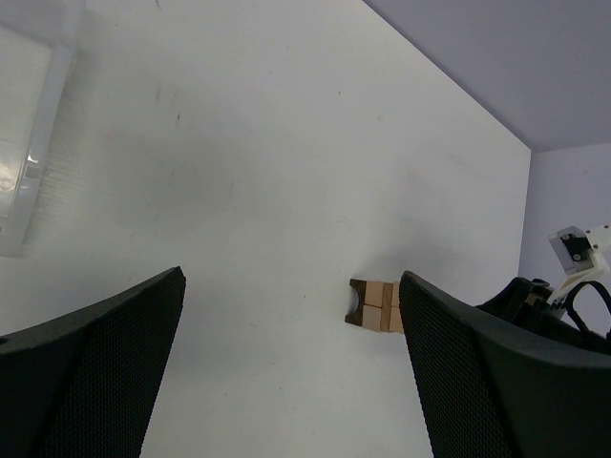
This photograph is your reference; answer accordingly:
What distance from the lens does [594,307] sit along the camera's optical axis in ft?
2.467

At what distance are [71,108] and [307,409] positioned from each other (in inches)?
16.44

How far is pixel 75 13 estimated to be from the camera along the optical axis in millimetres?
310

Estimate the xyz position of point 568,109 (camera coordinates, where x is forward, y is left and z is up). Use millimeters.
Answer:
(698, -500, 231)

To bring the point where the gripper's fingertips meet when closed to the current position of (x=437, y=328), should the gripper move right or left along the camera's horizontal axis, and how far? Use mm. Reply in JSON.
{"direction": "right", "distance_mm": 43}

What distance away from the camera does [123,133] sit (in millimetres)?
334

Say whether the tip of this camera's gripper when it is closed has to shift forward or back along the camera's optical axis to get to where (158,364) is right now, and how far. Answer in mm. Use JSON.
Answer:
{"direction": "back", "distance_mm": 24}

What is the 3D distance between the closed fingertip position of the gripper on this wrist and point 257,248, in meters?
0.276

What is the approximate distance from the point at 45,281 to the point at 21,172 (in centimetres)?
8.9

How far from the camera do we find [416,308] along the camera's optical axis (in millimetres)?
124

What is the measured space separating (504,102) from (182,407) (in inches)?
29.31

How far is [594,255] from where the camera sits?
307 millimetres

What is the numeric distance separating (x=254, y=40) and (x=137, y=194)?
21.5 cm

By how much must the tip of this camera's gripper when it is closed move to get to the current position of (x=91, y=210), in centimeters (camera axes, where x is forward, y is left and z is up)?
(17.0, 17.8, 3.6)

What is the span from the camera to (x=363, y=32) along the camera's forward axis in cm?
51.8

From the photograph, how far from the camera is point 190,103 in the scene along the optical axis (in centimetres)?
37.1

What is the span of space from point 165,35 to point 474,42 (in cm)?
45.8

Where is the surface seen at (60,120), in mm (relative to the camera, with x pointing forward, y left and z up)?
(305, 201, 91)

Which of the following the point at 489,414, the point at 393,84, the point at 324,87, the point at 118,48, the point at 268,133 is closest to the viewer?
the point at 489,414

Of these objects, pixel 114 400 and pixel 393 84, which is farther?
pixel 393 84

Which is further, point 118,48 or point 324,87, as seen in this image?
point 324,87

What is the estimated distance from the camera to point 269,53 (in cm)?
42.6

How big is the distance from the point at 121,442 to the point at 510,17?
632mm

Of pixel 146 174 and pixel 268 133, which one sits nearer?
pixel 146 174

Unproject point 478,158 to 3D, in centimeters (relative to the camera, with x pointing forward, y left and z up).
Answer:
(71.9, -33.8, 14.0)

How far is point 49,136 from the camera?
11.43 inches

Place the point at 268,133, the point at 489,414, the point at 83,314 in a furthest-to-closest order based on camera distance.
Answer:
the point at 268,133
the point at 83,314
the point at 489,414
